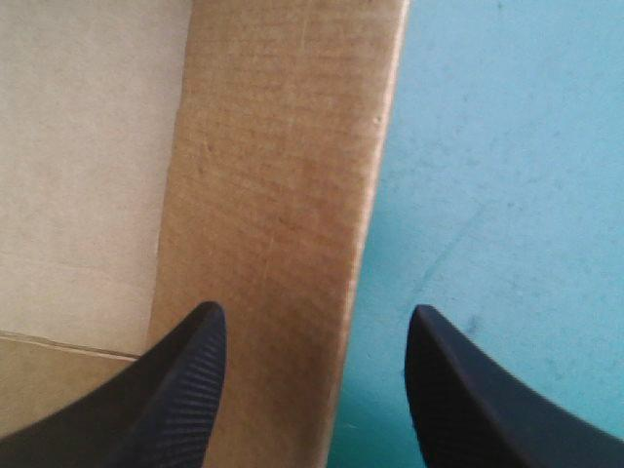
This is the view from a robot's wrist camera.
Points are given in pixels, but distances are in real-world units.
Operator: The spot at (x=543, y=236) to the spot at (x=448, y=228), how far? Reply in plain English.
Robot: The segment joining the spot at (x=543, y=236) and the spot at (x=448, y=228) has a length of 43 mm.
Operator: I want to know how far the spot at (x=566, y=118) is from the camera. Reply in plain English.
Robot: The distance from the camera to the spot at (x=566, y=118) is 221 mm.
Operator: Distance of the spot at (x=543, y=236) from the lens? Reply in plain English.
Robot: From the lens, the spot at (x=543, y=236) is about 225 mm away.
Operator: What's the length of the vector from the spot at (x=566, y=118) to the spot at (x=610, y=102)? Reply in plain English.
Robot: A straight line from the spot at (x=566, y=118) to the spot at (x=610, y=102) would be 21 mm long.
